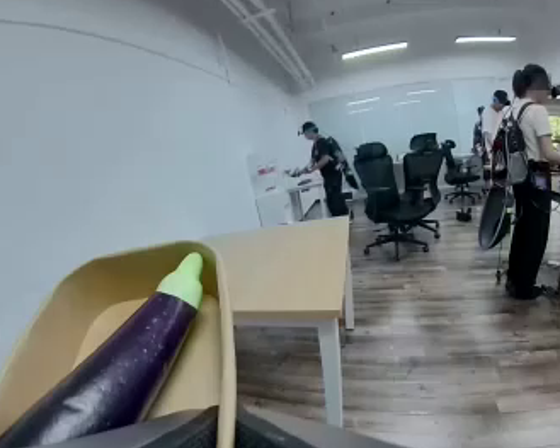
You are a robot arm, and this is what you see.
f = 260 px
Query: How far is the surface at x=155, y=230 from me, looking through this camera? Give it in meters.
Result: approximately 1.32 m
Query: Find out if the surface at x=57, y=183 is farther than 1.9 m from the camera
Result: no
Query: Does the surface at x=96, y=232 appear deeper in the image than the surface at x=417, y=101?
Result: no
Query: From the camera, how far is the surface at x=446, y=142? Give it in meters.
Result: approximately 3.98 m
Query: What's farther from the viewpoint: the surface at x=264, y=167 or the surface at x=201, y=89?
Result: the surface at x=264, y=167
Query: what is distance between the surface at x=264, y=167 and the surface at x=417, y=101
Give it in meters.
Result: approximately 4.05 m
